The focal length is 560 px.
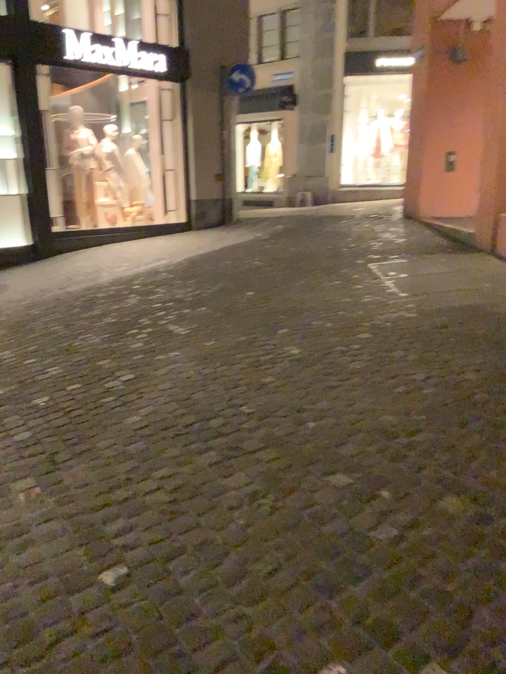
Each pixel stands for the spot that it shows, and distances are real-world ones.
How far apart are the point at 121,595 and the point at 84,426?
4.34ft

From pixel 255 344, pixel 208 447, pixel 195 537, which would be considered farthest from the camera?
pixel 255 344

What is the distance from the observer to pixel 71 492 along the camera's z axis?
2359mm

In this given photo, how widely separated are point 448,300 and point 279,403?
2213 mm

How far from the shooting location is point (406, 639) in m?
1.51

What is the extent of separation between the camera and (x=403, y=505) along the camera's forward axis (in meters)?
2.05

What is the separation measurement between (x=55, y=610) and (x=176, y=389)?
1667 millimetres

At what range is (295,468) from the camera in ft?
7.77

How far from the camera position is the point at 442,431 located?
2531mm

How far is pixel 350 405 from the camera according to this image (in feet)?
9.43

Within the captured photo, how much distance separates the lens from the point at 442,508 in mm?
2014

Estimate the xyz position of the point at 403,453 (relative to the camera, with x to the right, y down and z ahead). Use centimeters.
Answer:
(65, 53, 239)

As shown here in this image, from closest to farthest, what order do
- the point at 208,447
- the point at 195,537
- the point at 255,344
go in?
1. the point at 195,537
2. the point at 208,447
3. the point at 255,344

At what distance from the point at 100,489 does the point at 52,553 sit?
1.25 ft

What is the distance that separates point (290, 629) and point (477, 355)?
230cm

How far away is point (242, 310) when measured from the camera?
4.79 metres

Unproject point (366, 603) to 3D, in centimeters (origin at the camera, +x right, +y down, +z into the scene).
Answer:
(34, 81, 164)

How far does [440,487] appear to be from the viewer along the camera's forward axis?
214cm

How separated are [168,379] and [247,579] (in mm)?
1837

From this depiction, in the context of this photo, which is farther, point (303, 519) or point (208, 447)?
point (208, 447)

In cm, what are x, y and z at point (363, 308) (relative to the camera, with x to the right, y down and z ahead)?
(91, -17, 452)
